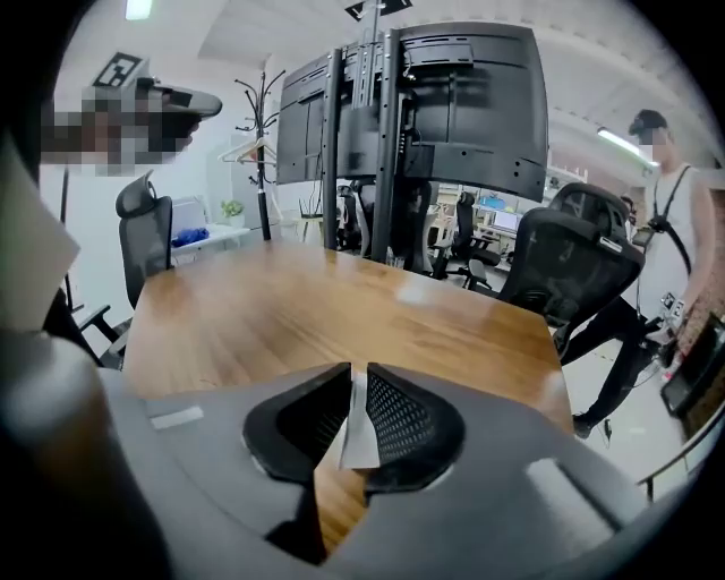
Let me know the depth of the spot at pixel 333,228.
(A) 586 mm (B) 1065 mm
A
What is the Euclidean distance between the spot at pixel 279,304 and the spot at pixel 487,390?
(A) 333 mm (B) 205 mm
A
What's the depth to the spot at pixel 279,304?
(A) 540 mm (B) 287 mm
B
